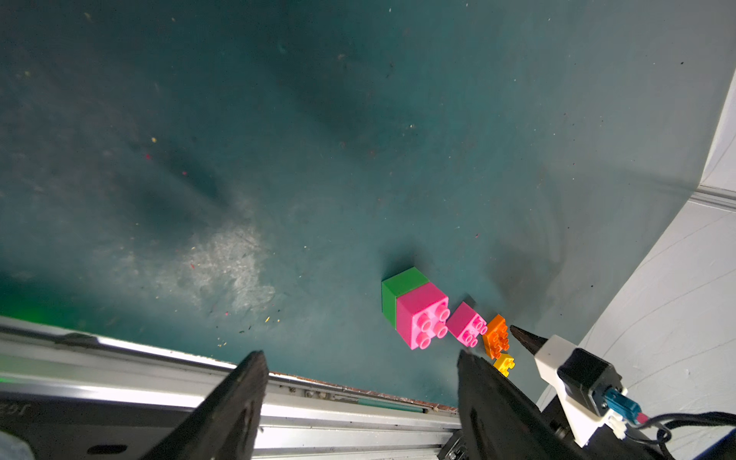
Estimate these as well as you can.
A helper must lay a rope straight from the camera to one object. Which requires the shortest rope, the studded orange brick near (496, 334) or the magenta square brick near (423, 312)? -> the magenta square brick
In 'the magenta square brick near (423, 312) is ___ the camera than the studded orange brick near (496, 334)', which phrase, farther from or closer to, would make the sentence wrong? -> farther from
